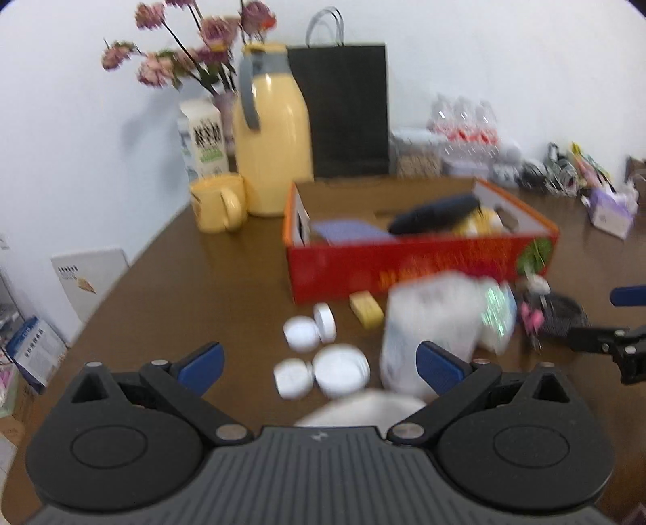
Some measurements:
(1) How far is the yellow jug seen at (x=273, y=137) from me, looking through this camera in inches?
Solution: 18.2
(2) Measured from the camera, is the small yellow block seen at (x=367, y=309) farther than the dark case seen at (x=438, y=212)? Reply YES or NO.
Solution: NO
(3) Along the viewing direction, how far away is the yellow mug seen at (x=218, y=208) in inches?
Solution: 18.4
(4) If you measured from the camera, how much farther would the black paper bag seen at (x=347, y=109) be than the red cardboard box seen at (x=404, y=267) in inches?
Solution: 11.1
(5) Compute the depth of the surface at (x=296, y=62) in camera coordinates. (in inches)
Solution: 20.6
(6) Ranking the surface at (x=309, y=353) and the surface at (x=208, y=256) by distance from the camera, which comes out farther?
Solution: surface at (x=208, y=256)
